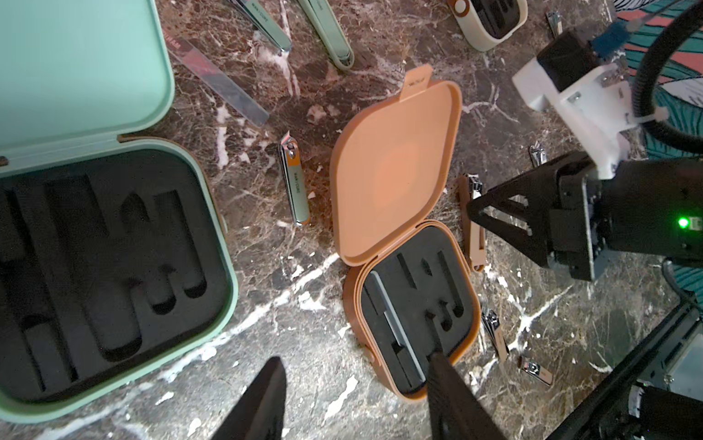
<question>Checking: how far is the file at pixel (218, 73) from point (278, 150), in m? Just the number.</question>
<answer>0.059</answer>
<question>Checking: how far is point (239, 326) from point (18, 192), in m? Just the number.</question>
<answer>0.124</answer>
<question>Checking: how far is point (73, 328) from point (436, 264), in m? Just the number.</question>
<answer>0.229</answer>
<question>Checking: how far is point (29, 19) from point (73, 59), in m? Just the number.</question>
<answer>0.017</answer>
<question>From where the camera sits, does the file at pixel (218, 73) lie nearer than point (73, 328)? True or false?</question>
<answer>False.</answer>
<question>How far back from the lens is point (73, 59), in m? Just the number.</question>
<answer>0.134</answer>
